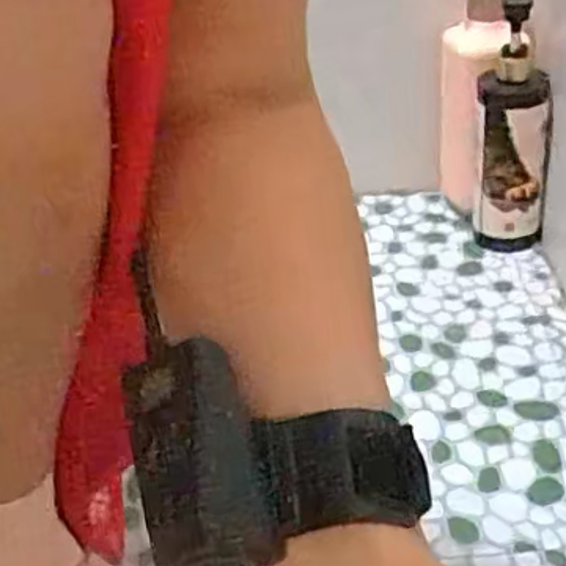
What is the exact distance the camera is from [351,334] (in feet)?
1.014

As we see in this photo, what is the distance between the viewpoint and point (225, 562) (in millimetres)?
245

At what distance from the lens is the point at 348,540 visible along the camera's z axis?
268mm

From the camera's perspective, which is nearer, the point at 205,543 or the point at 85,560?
the point at 205,543

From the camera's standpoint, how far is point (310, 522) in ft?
0.884

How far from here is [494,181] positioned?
2.882 ft

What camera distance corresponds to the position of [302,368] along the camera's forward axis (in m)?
0.291

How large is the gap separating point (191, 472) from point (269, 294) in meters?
0.067

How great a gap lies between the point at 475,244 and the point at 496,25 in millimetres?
205

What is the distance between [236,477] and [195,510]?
1.5 cm

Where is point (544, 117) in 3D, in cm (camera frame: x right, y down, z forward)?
(23.9, -15.0, 84.9)

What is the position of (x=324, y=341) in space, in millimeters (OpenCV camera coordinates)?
(14, 19, 301)

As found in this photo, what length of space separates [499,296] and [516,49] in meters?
0.219

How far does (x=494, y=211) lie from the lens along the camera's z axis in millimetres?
894

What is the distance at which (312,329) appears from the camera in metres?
0.300

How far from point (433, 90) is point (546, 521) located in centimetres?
48.1

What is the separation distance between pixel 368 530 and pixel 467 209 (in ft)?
2.269

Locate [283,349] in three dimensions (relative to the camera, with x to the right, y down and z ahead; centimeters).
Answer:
(0.1, 2.1, 29.1)

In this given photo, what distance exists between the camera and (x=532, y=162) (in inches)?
33.87
